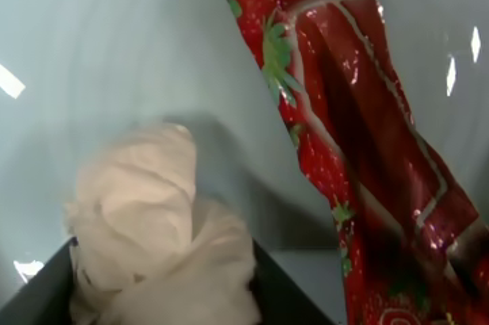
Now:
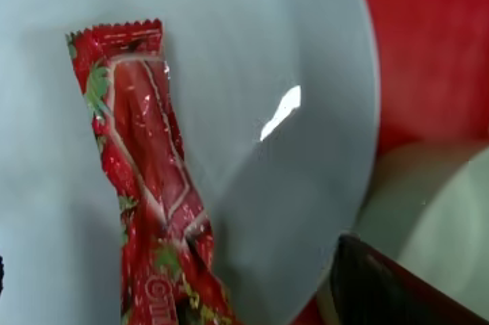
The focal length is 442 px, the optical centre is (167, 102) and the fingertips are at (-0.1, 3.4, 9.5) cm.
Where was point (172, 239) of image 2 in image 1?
[419, 260]
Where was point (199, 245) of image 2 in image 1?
[476, 273]
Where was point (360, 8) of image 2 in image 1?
out of view
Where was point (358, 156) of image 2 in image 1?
out of view
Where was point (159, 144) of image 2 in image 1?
[382, 125]
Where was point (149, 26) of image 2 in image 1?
out of view
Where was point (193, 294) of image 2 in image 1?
out of view
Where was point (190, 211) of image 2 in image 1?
[452, 221]
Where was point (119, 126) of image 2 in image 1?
[317, 105]
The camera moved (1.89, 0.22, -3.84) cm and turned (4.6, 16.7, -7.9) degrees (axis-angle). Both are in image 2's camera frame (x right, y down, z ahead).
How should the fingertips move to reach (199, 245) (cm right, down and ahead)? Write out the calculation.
Same point in image 1: (476, 273)
Lens distortion: small
With the camera's turn undone = (476, 273) rotated by (-4.6, -16.7, 7.9) degrees = (296, 318)
Parallax in x = 296 - 199 = 97 px
Pixels from centre = 296 - 167 = 129 px
Depth = (focal length * move right - pixels from centre * move ahead) / parallax = (442 * 1.89 - 129 * (-3.84)) / 97 = (835.38 - (-495.36)) / 97 = 1330.74 / 97 = 13.7 cm
Right of the camera = (x - centre x) * depth / focal length = (199 - 167) * 13.7 / 442 = 1.0 cm
Down from the camera = (y - centre y) * depth / focal length = (245 - 102) * 13.7 / 442 = 4.4 cm
Offset = (right, down, depth) - fingertips = (1.0, 4.4, 13.7) - (-0.1, 3.4, 9.5) = (1.1, 1.0, 4.2) cm
Between the fingers? no
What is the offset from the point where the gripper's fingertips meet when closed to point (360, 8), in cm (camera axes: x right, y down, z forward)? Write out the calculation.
Same point in image 1: out of view, so can't triangulate
Depth: about 15.0 cm
Right of the camera = (x - centre x) * depth / focal length = (360 - 167) * 15.0 / 442 = 6.5 cm
Down from the camera = (y - centre y) * depth / focal length = (8 - 102) * 15.0 / 442 = -3.2 cm
Offset = (right, down, depth) - fingertips = (6.5, -3.2, 15.0) - (-0.1, 3.4, 9.5) = (6.6, -6.6, 5.5) cm
Between the fingers? no
